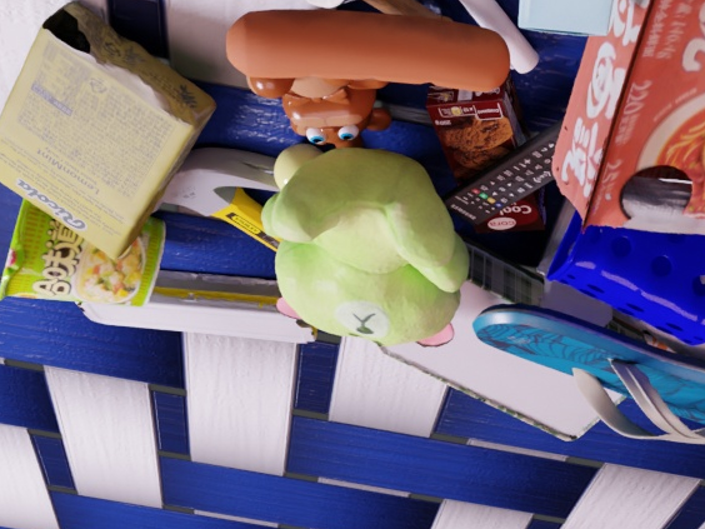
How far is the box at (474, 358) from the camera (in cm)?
93.4
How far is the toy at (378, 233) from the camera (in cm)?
79.8
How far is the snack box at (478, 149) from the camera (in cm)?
78.9
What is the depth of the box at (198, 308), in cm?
99.5
